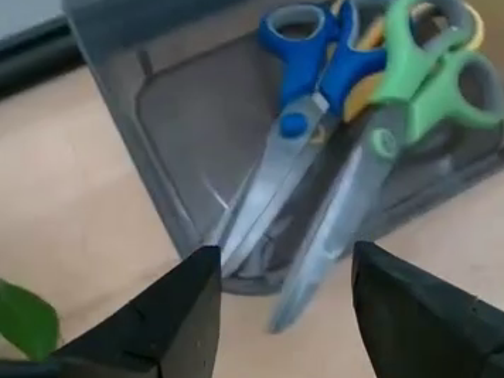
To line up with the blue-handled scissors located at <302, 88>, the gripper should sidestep right.
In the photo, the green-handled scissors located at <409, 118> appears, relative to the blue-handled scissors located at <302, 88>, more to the right.
